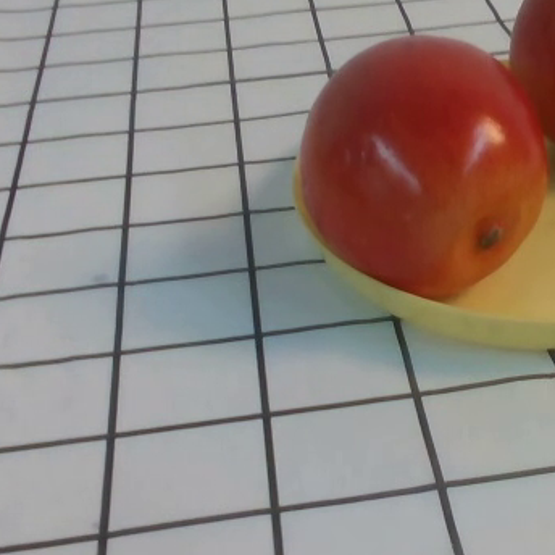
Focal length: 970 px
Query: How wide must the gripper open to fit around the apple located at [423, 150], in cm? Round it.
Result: ~8 centimeters.
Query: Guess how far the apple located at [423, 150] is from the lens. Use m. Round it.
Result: ~0.28 meters.
